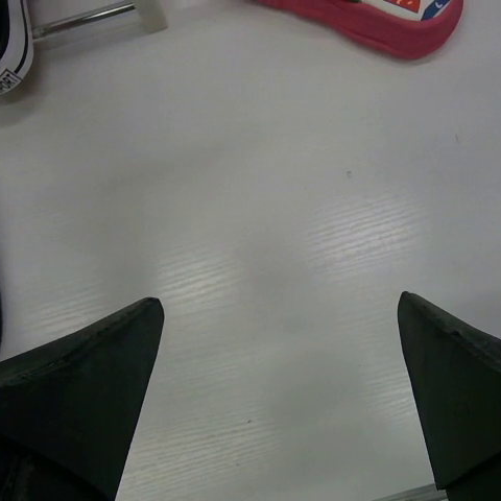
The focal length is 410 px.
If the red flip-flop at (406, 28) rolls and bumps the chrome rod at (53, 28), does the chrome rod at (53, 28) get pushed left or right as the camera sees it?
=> Left
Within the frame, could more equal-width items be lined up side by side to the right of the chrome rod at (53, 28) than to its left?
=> Yes
